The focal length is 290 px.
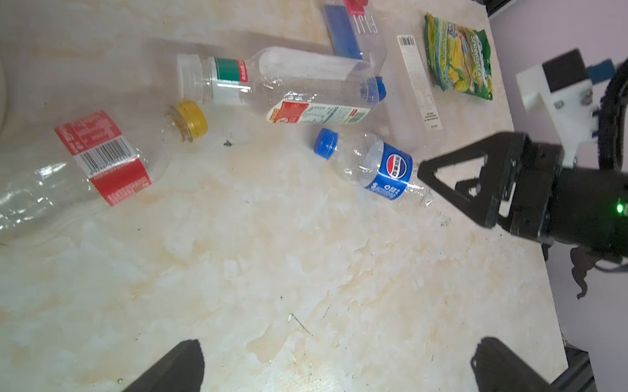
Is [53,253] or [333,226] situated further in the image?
[333,226]

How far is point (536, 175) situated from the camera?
0.19 metres

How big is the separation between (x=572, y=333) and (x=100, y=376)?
2.587ft

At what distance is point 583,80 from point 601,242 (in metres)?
0.12

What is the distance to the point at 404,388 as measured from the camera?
0.35m

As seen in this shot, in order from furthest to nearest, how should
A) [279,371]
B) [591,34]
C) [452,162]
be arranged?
[591,34] > [279,371] > [452,162]

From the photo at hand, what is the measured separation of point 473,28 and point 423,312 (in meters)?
0.53

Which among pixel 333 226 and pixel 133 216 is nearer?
pixel 133 216

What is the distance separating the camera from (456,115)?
48.6 cm

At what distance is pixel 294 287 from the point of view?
31.5cm

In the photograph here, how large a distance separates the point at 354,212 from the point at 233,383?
20.9 centimetres

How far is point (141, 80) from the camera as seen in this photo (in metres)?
0.28

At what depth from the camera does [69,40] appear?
26.6cm

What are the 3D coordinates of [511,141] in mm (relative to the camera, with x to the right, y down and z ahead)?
(139, -36, 191)

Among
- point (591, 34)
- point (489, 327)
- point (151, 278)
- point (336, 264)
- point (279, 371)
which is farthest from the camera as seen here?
point (591, 34)

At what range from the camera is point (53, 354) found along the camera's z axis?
0.755 ft

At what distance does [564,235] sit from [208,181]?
1.011 feet

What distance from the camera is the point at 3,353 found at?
8.66 inches

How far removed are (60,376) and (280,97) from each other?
0.27 metres

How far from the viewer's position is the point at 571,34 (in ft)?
1.70

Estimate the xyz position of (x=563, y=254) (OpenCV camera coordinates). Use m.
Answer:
(0.522, 0.113, 0.565)

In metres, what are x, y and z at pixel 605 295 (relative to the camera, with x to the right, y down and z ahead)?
(0.560, 0.180, 0.512)

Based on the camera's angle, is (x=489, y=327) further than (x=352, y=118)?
Yes
